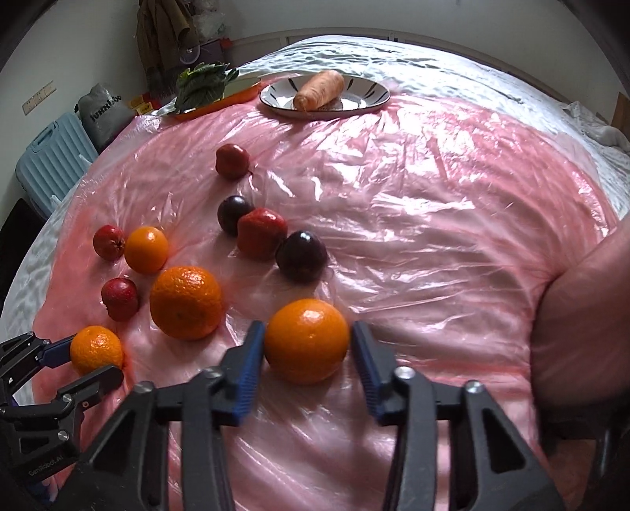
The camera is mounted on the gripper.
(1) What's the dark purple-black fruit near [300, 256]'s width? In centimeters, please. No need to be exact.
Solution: 3 cm
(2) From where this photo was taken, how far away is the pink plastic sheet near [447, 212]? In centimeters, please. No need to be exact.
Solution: 15 cm
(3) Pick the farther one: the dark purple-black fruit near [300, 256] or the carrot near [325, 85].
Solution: the carrot
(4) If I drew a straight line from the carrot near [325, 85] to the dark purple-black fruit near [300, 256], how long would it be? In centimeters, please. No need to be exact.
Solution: 26 cm
